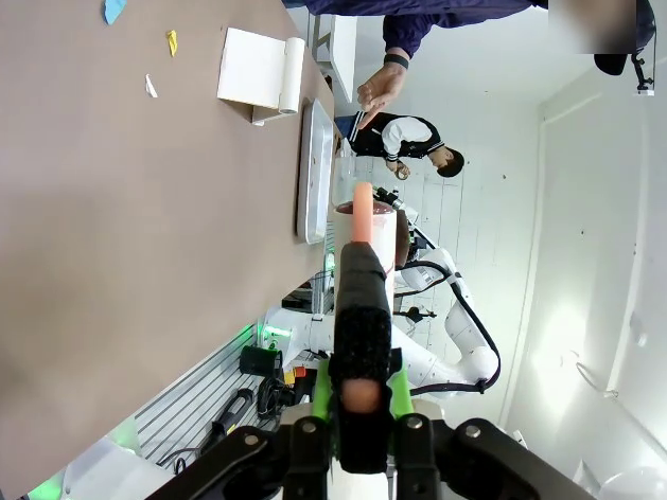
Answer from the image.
Along the camera's viewing axis, the spot at pixel (20,399) is 0.2 metres out.
The z-distance from the camera to the spot at pixel (225,323) is 0.5 metres.
Along the camera's viewing axis, the spot at pixel (568,362) is 2.6 metres out.
The spot at pixel (524,197) lies at roughly 3.7 metres from the camera.
